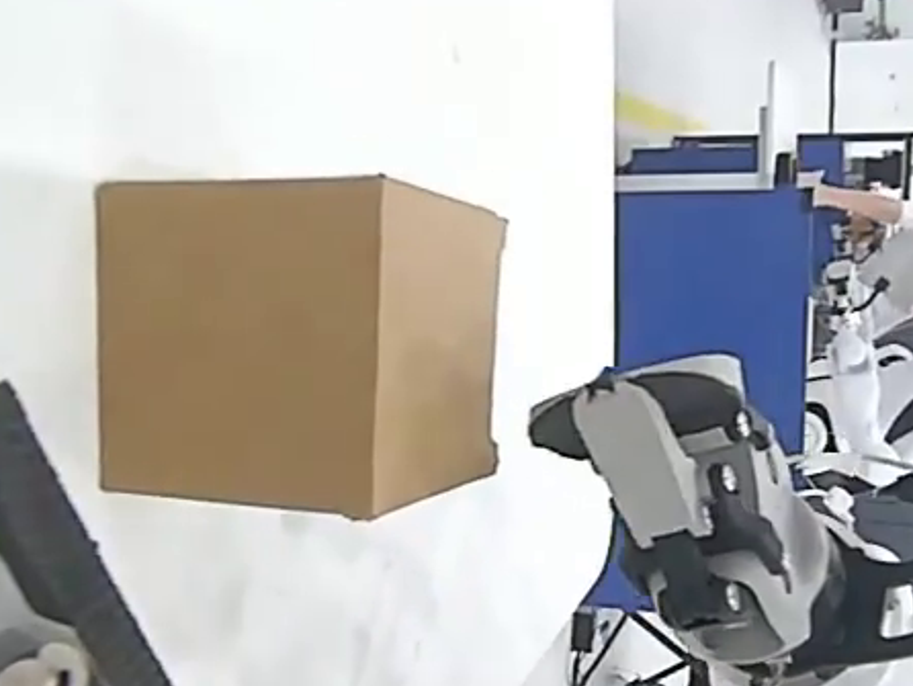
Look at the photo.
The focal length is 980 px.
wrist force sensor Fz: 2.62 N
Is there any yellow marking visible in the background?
Yes, a yellow stripe.
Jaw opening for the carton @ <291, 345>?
10.8 cm
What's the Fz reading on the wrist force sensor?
The wrist force sensor reads 2.62 N on Fz.
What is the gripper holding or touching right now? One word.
Nothing
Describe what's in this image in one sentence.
A plain brown cardboard box sits on a white surface, with grey and black robot hardware at the lower edges and a cluttered workspace with blue panels on the right.
